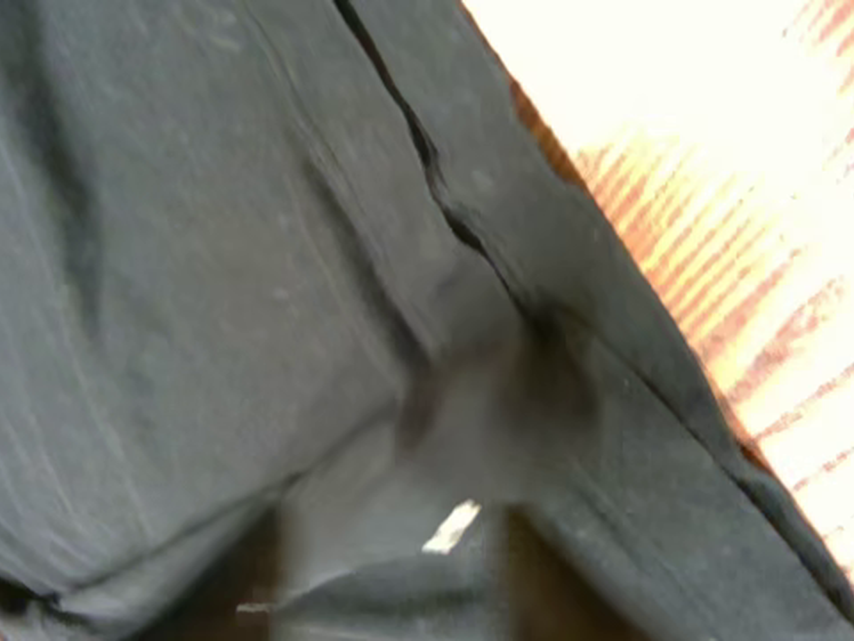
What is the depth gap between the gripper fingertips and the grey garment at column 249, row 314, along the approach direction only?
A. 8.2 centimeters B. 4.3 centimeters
A.
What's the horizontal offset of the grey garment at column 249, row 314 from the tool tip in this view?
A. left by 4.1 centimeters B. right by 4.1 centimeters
A.
